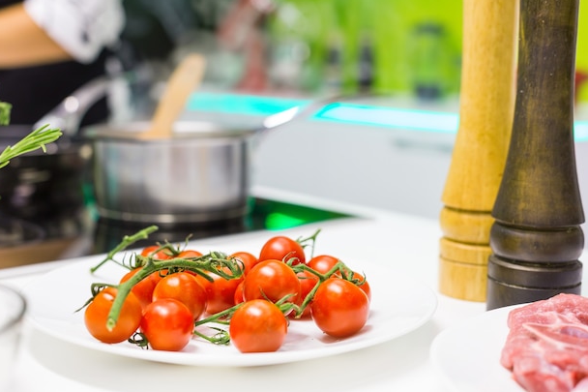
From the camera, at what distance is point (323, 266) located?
721 mm

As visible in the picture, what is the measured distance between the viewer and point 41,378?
0.58m

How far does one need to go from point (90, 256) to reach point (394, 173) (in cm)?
167

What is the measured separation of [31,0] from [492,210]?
4.71ft

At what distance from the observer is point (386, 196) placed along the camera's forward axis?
8.36 ft

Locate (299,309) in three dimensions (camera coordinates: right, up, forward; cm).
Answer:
(0, -9, 63)

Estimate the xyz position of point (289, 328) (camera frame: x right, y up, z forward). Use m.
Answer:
(0.00, -0.12, 0.67)

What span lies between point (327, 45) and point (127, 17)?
98 centimetres

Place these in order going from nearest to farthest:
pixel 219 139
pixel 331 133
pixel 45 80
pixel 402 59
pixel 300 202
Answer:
pixel 219 139 → pixel 300 202 → pixel 45 80 → pixel 331 133 → pixel 402 59

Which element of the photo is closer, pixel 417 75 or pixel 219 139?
pixel 219 139

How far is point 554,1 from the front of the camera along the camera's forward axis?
2.12 ft

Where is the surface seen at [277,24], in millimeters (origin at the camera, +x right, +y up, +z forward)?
(-83, 835, 3711)

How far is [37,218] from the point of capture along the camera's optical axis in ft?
4.08

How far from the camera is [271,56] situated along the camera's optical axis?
354 cm

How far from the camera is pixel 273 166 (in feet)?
9.78

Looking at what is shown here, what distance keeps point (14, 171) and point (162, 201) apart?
26cm

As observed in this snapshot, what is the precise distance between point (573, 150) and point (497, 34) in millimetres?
156

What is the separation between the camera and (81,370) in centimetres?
60

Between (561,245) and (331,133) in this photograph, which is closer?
(561,245)

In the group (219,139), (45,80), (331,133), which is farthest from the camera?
(331,133)

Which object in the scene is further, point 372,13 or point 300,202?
point 372,13

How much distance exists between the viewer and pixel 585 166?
1906 mm

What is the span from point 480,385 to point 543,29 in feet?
1.05
